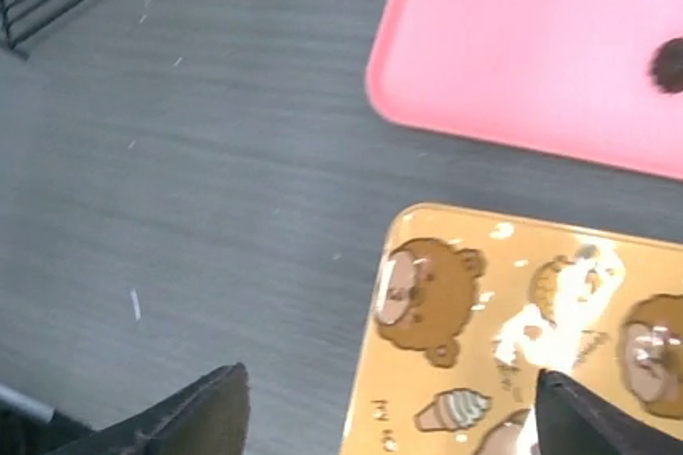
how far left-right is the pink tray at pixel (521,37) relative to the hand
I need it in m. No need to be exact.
0.08 meters to the right.
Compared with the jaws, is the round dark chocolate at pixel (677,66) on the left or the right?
Right.
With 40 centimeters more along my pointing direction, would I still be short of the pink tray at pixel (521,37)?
No.
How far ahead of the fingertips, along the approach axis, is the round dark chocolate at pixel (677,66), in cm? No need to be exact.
23 centimeters.
